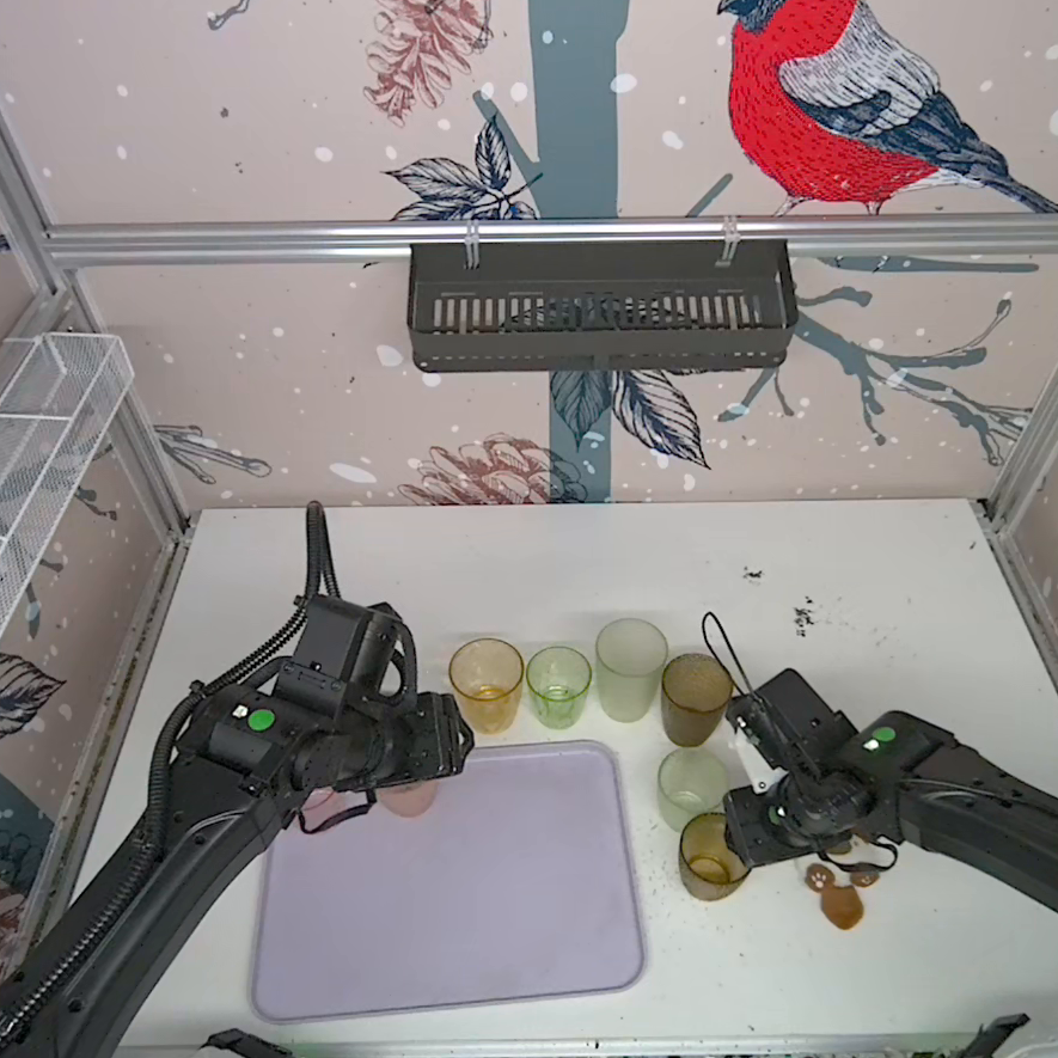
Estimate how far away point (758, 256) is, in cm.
93.4
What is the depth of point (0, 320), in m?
0.924
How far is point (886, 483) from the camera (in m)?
1.234
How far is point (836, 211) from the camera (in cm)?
95.2
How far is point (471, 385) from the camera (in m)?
1.117
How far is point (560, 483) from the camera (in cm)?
124.2
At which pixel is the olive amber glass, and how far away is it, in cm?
(709, 868), 89.8 cm
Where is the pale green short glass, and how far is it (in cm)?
(690, 781), 93.6 cm
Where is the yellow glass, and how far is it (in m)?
(484, 670), 0.980 m
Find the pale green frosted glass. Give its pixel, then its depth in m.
(631, 652), 0.949 m
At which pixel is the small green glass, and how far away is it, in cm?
(558, 676), 99.7 cm
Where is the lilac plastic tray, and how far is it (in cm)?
(521, 878), 89.1 cm
